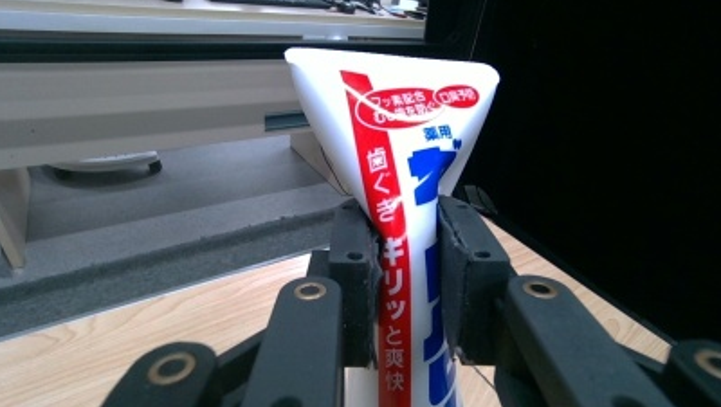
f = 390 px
- the surface at (136, 276) camera range: 121.5 centimeters
- depth reading for the surface at (435, 162): 9.6 centimeters
- the surface at (71, 110) distance from viewpoint: 107.3 centimeters
- front-most of the surface at (27, 285), the surface at (456, 99): the surface at (456, 99)
- greater camera distance (the surface at (58, 263), the surface at (240, 217)): the surface at (240, 217)
- the surface at (456, 99)–the surface at (136, 276) distance: 135.3 centimeters
- estimated 3D distance, the surface at (27, 285) to the surface at (240, 217): 67.6 centimeters
